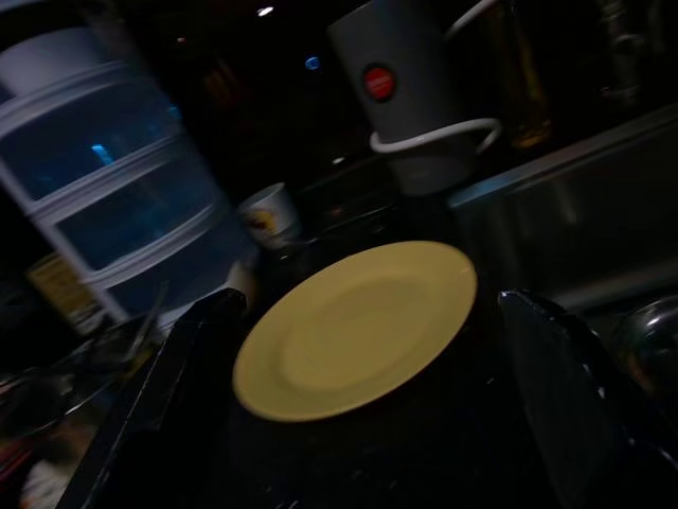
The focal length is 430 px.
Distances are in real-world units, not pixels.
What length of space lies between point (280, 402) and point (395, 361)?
9.0cm

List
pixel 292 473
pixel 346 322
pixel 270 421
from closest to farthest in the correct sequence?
pixel 292 473 < pixel 270 421 < pixel 346 322

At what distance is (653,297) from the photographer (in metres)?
0.504

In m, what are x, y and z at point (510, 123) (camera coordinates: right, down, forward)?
(0.210, -0.158, 0.539)

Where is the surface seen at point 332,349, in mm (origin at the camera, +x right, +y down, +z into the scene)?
(-9, 84, 363)

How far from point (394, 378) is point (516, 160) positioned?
380 millimetres

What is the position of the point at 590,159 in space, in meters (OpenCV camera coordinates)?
(0.291, -0.105, 0.503)

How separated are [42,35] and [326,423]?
1.736 ft

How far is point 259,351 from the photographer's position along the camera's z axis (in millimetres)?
395

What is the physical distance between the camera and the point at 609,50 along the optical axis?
510mm

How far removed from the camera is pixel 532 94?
0.512 m

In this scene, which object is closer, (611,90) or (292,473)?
(292,473)

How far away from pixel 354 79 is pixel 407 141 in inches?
3.87

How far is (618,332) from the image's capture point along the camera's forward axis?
42.9cm

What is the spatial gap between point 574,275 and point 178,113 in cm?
58.8

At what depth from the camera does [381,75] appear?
49.4 centimetres

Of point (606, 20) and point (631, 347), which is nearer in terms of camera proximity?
point (631, 347)

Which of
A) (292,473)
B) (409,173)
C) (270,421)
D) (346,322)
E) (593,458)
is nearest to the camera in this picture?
(593,458)

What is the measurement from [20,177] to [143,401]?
21.75 inches

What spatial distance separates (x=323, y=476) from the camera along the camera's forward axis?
10.10 inches

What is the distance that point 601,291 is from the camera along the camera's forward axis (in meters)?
0.538

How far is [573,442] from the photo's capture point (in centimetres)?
7.3

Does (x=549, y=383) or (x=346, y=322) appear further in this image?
(x=346, y=322)
